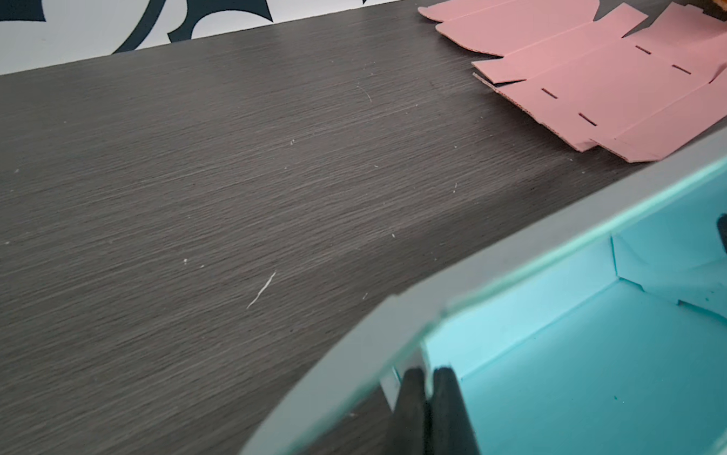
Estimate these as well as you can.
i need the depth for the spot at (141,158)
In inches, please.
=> The spot at (141,158) has a depth from the camera of 12.5 inches.
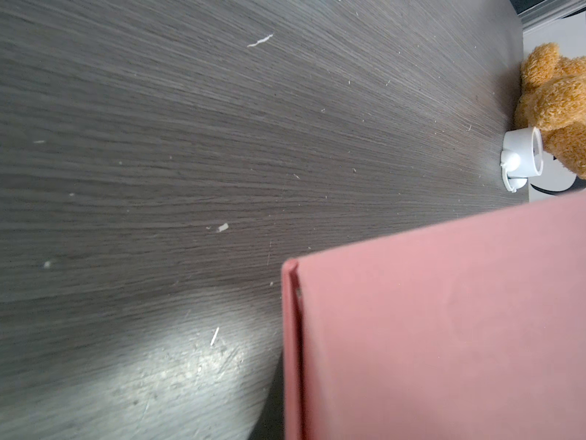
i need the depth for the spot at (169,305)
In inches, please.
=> The spot at (169,305) has a depth from the camera of 5.2 inches.
